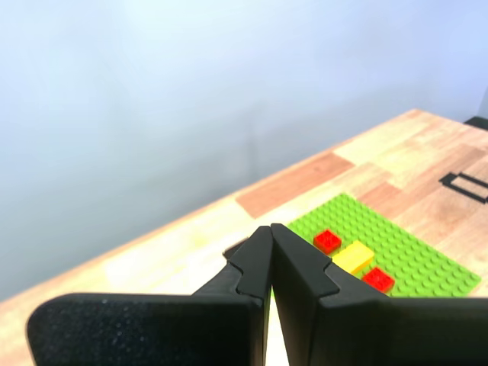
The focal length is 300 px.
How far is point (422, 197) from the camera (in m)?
0.574
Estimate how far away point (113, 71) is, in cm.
87.0
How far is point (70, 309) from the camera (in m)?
0.035
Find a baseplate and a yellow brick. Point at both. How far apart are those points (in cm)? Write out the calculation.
Baseplate: at (422, 272), depth ~ 43.5 cm
Yellow brick: at (356, 255), depth ~ 44.7 cm
Offset across the image ~ 9.6 cm
Depth offset = 44.7 - 43.5 = 1.2 cm
Total distance = sqrt(offset across the image**2 + depth offset**2) = sqrt(9.6**2 + 1.2**2) = 9.7 cm
